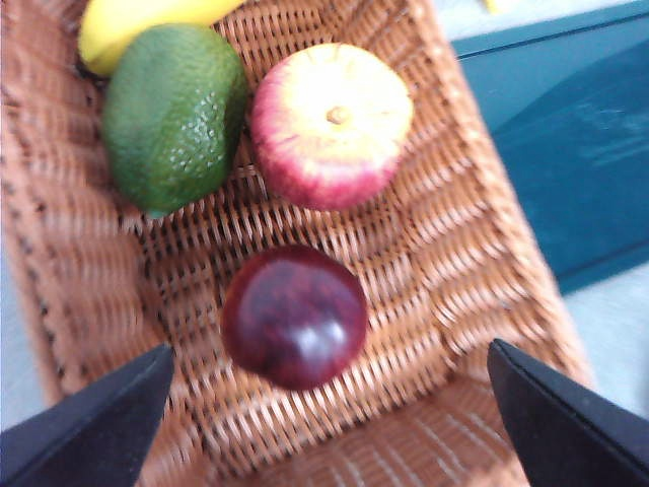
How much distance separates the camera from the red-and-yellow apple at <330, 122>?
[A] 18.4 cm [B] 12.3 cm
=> [A] 18.4 cm
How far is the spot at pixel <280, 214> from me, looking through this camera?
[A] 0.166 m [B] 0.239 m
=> [B] 0.239 m
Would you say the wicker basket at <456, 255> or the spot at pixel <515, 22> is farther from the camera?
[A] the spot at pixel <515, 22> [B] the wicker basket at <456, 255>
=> [A] the spot at pixel <515, 22>
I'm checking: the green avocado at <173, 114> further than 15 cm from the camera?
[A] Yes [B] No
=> [A] Yes
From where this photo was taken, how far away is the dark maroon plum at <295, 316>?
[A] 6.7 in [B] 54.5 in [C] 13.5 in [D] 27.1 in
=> [A] 6.7 in
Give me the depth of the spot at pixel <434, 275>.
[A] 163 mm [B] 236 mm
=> [B] 236 mm
